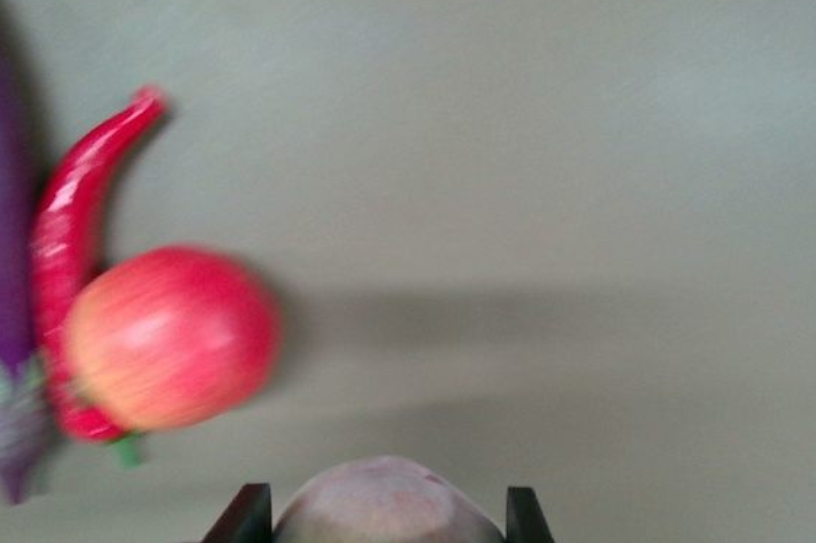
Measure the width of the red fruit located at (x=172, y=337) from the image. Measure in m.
0.079

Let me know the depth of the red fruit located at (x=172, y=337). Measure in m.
0.208

